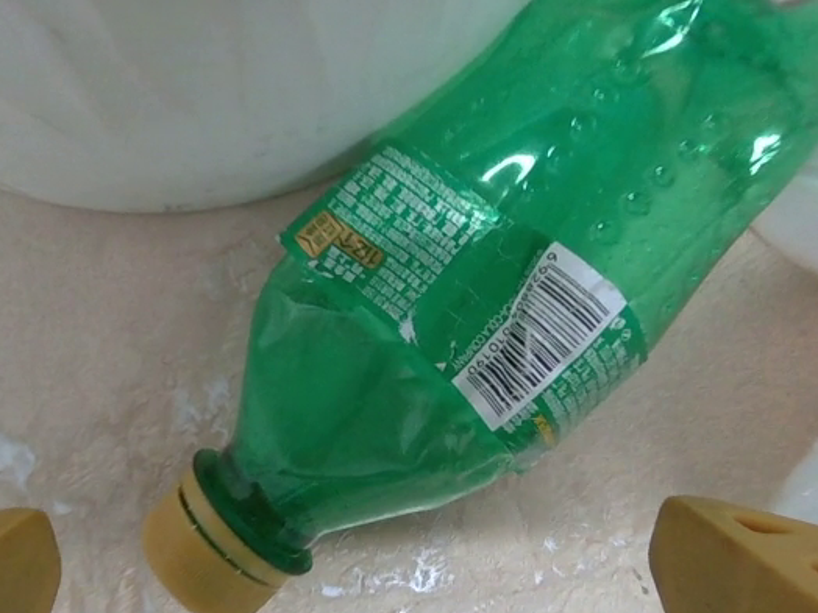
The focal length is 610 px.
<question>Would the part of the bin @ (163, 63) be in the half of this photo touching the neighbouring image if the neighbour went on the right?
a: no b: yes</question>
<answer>a: no</answer>
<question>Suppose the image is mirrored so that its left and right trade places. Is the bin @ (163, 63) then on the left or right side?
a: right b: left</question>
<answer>a: right</answer>
